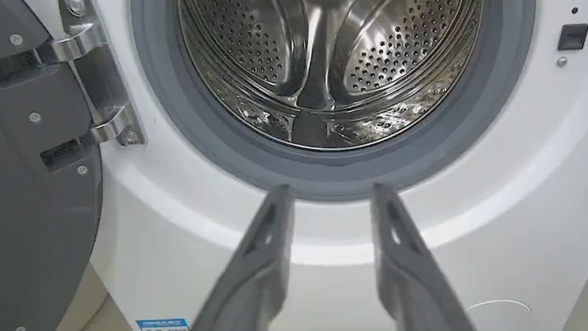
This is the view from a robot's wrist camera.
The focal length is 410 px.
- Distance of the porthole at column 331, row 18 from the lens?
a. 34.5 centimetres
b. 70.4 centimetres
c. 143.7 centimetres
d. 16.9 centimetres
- b
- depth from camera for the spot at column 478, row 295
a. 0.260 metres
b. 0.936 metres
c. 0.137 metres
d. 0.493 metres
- d
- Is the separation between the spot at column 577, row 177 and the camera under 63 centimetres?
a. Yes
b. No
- a
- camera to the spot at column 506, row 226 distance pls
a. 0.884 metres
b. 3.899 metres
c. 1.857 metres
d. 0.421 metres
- d
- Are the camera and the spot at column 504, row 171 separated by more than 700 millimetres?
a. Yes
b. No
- b
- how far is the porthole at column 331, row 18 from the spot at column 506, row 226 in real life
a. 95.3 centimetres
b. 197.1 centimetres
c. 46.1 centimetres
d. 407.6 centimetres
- c
